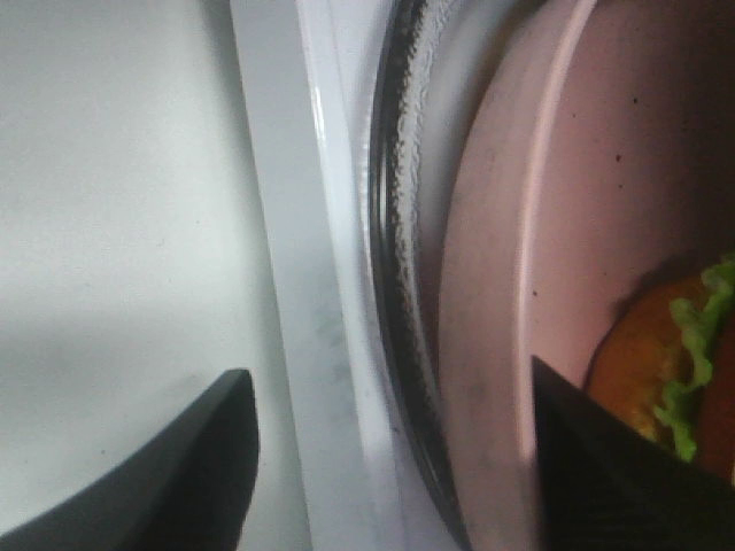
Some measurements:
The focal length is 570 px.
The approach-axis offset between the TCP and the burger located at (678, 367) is 2.9 centimeters.
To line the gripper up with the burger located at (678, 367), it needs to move 7.3 centimeters right.
